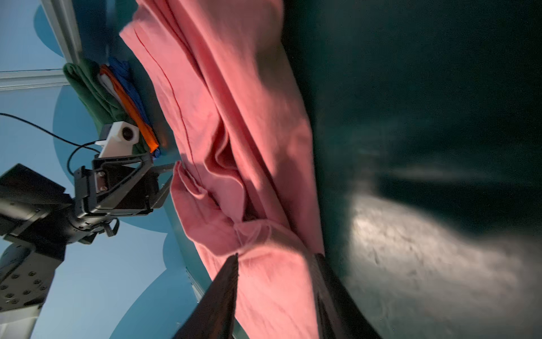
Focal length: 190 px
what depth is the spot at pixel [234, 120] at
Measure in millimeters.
111 millimeters
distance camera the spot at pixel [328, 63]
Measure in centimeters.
9.2 centimeters
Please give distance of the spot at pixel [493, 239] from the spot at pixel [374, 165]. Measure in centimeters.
4.5 centimeters
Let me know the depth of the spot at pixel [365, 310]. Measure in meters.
0.125 meters
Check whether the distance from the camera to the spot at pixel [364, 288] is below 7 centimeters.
No
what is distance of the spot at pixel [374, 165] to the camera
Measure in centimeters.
9.1 centimeters
